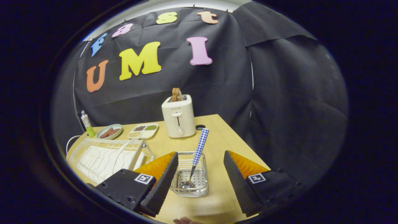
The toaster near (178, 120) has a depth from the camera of 34 cm.
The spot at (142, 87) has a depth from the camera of 58 cm.
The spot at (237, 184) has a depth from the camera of 7 cm.
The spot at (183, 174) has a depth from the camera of 20 cm.
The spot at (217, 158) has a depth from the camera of 26 cm.
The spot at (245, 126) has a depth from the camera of 82 cm.
